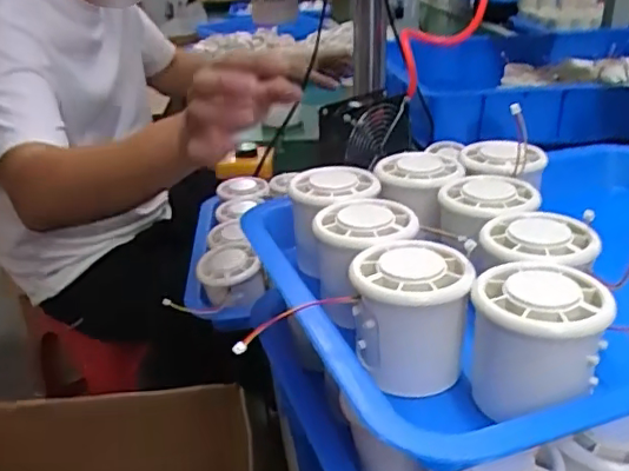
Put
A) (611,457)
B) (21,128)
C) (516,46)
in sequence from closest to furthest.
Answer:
(611,457) < (21,128) < (516,46)

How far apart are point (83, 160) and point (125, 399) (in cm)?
47.3

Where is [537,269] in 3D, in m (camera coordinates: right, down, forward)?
(0.101, 0.015, 0.300)

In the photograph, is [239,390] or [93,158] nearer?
[93,158]

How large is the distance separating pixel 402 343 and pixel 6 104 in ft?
2.02

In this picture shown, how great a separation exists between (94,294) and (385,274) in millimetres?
898

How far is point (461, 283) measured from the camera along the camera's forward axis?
0.30m

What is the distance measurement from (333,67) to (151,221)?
1.324 ft

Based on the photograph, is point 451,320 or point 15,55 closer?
point 451,320

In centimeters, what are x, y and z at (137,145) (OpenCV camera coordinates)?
(-15.5, -7.9, 57.9)

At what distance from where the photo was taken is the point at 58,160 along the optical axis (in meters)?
0.66

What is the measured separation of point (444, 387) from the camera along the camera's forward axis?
317 mm

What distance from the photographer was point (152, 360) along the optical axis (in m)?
1.24

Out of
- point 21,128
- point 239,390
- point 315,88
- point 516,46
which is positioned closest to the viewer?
point 21,128

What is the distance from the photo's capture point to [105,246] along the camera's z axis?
1.08 meters

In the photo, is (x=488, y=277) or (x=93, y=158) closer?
(x=488, y=277)

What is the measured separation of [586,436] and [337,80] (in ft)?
3.08

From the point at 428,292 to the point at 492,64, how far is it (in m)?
1.07

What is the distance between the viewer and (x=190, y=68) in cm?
110.4

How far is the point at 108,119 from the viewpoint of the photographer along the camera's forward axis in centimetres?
86.0

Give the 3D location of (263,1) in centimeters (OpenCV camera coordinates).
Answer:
(-6.7, -30.4, 86.1)

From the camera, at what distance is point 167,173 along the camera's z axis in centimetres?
59.5

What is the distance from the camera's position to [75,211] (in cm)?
69.3
